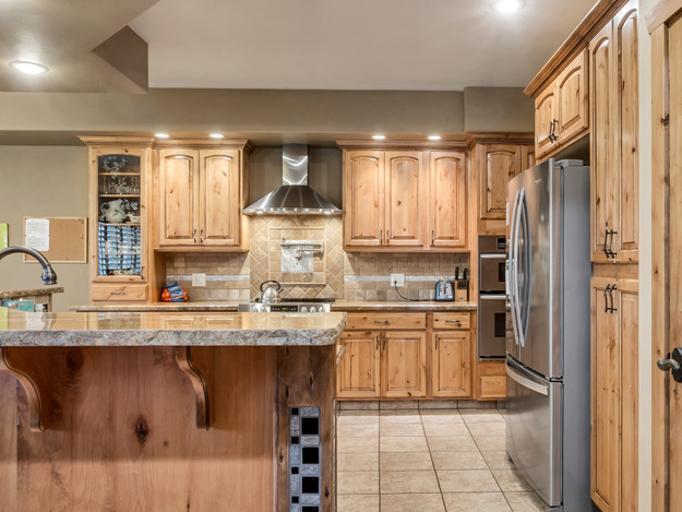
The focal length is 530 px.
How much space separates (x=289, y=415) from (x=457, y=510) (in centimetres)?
160

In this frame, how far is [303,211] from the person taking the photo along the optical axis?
4.75 m

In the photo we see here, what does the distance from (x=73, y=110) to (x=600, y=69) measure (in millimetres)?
4201

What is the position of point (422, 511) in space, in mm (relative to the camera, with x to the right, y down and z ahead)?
(419, 1285, 2608)

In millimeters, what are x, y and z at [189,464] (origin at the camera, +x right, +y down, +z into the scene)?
(-409, 575, 1507)

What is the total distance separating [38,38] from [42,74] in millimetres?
593

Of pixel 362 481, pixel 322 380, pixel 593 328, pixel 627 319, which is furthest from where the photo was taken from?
pixel 362 481

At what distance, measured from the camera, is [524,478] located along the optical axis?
2.88 metres

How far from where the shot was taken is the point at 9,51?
2.94 meters

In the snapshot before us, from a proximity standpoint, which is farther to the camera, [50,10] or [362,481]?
[362,481]

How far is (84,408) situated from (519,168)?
3795mm

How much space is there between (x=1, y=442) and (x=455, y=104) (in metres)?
3.95

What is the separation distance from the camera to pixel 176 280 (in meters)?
5.27

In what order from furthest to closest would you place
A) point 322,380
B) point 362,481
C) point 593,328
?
point 362,481 > point 593,328 > point 322,380

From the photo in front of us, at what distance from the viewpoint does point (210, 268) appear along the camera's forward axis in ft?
17.3

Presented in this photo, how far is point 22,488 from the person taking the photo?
1.57 metres

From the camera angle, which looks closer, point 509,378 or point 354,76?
point 509,378

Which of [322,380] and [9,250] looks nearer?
[322,380]

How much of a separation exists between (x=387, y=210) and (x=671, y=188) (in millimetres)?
3266

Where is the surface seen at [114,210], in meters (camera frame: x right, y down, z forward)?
(-1.95, -0.39, 4.91)

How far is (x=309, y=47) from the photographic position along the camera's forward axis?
3765 millimetres

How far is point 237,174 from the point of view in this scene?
16.0ft

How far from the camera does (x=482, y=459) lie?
3.32m
